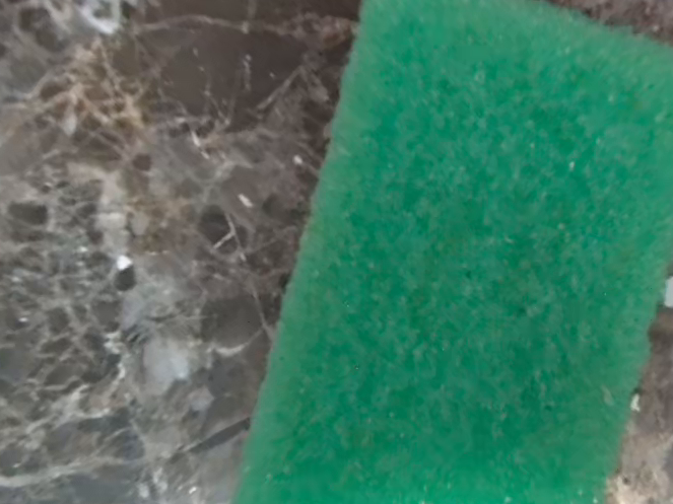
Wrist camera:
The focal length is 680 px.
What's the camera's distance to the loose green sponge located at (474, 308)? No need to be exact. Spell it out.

eleven centimetres

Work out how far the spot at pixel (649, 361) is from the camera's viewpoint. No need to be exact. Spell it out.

fourteen centimetres

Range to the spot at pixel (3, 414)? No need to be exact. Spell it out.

sixteen centimetres

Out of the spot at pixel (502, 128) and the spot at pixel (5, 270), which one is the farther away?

the spot at pixel (5, 270)

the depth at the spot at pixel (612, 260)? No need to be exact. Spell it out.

eleven centimetres

